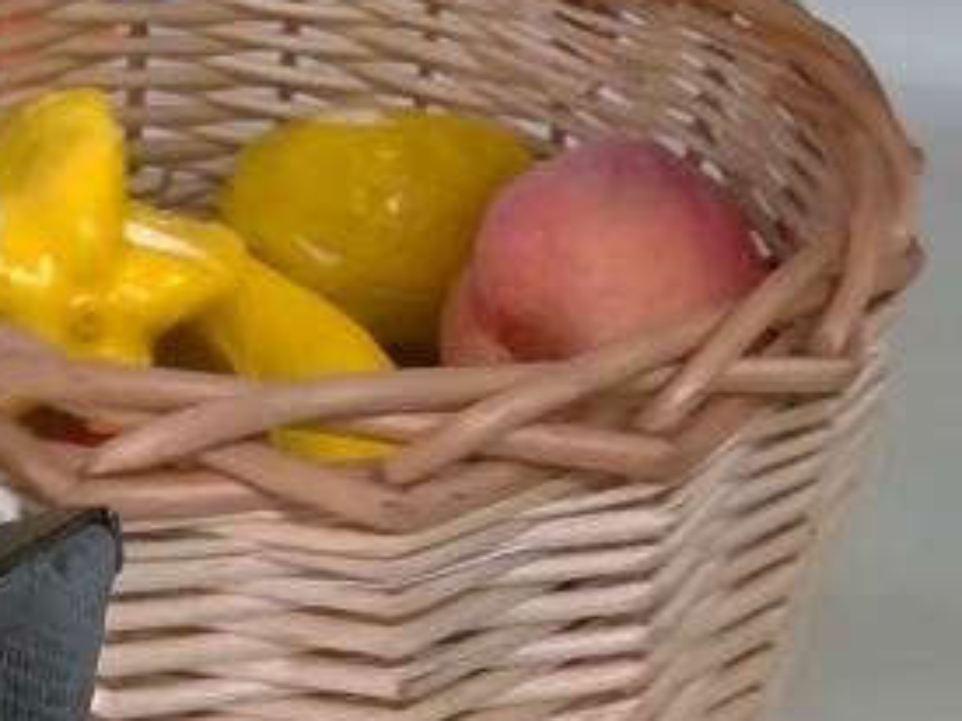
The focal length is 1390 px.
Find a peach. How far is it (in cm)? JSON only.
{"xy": [606, 253], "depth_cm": 24.9}
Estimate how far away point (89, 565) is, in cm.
9.9
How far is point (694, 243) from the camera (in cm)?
25.0
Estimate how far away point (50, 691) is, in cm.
8.9
